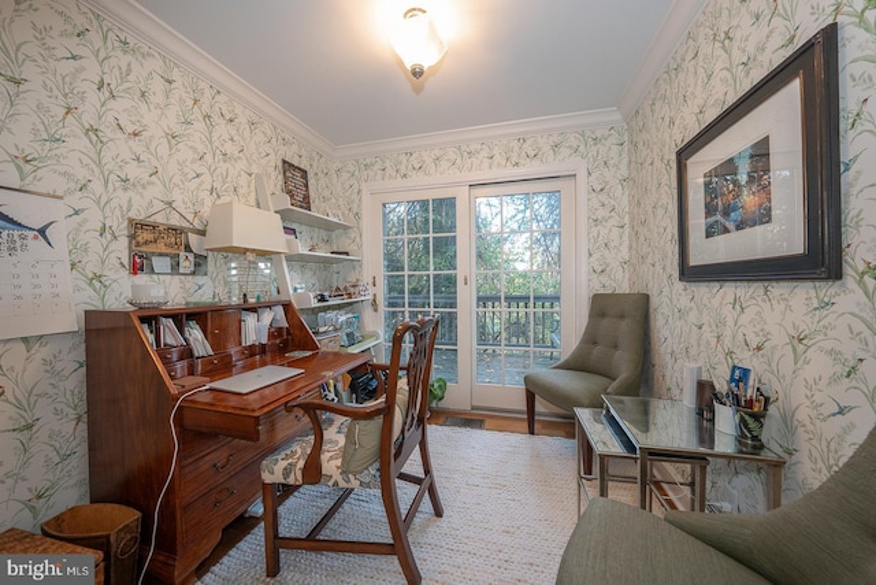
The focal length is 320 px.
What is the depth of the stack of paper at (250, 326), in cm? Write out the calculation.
Opposite edges: (249, 311), (249, 345)
True span ≈ 19.4 cm
Span in pixels = 345 - 311 = 34 px
Depth = focal length * true span / span in pixels = 320 * 19.4 / 34 = 182.6 cm
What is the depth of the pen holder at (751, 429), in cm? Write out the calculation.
Opposite edges: (749, 410), (750, 451)
True span ≈ 13.6 cm
Span in pixels = sqrt((750 - 749)^2 + (451 - 410)^2) = 41 px
Depth = focal length * true span / span in pixels = 320 * 13.6 / 41 = 106.1 cm
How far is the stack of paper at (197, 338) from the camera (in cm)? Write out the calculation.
Opposite edges: (187, 320), (206, 356)
True span ≈ 19.6 cm
Span in pixels = sqrt((206 - 187)^2 + (356 - 320)^2) = 41 px
Depth = focal length * true span / span in pixels = 320 * 19.6 / 41 = 153.0 cm
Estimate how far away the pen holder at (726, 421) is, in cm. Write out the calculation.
Opposite edges: (725, 405), (725, 433)
True span ≈ 10.2 cm
Span in pixels = 433 - 405 = 28 px
Depth = focal length * true span / span in pixels = 320 * 10.2 / 28 = 116.6 cm
